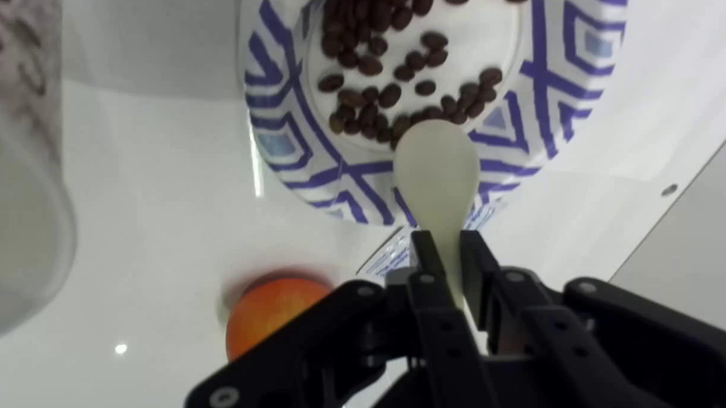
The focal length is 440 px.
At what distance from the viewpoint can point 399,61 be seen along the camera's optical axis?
0.196m

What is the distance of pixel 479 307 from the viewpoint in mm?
140

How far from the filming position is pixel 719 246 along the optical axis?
1.176ft

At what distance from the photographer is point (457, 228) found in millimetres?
168

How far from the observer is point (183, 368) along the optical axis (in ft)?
1.141

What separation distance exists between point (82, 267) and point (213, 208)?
8.1cm

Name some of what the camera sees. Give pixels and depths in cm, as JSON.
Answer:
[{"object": "pale spoon", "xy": [437, 164], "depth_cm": 18.4}, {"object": "desk", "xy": [152, 230], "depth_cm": 23.6}]

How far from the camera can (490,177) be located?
0.210 meters

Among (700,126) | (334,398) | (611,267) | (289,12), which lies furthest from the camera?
(611,267)

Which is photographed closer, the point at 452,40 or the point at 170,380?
the point at 452,40

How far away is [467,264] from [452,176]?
42 mm

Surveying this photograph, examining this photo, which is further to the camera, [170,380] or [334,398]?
[170,380]

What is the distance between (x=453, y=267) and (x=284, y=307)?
13.8 cm

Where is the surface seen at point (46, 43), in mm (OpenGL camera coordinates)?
(-95, 48, -133)

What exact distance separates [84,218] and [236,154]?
83 mm

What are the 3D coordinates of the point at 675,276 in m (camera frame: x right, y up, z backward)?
(0.282, -0.065, -0.390)

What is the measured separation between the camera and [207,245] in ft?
0.835

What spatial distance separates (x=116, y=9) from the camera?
159 mm
